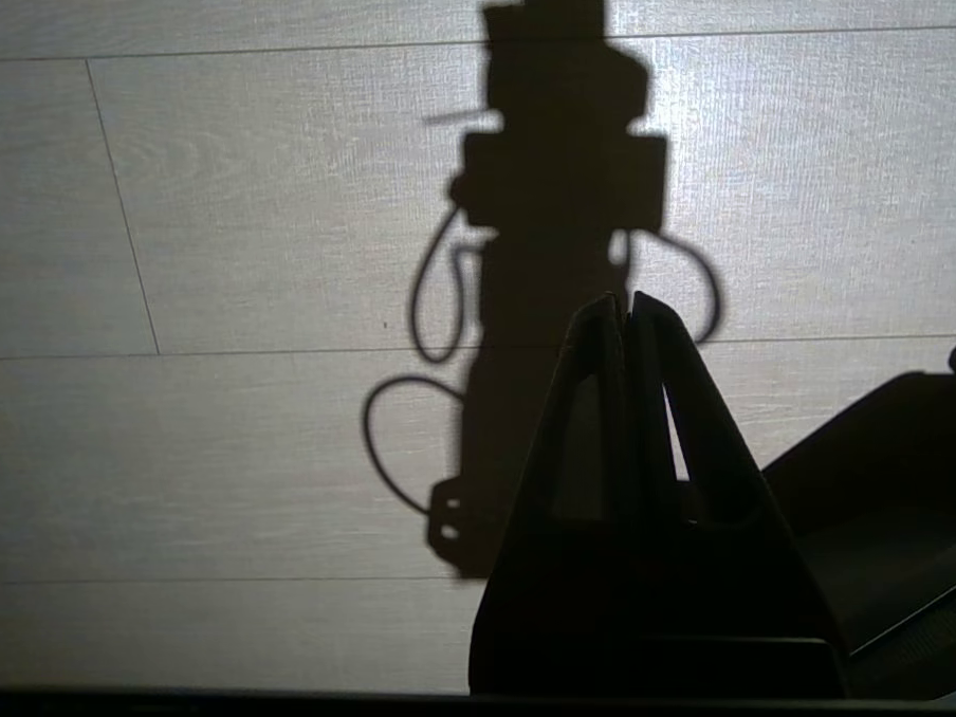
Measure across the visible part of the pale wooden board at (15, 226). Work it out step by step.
Physical size ≈ 20.0 cm
Edge pixels: (11, 64), (19, 354)
Size in pixels = sqrt((19 - 11)^2 + (354 - 64)^2) = 290 px
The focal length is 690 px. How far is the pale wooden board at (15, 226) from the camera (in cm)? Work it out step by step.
Distance from the camera = focal length * physical size / size in pixels = 690 * 20.0 / 290 = 47.6 cm
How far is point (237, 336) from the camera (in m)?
0.483
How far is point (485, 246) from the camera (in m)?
0.458
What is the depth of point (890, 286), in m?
0.463
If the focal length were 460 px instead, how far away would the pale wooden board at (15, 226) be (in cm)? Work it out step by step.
Distance from the camera = focal length * physical size / size in pixels = 460 * 20.0 / 290 = 31.7 cm
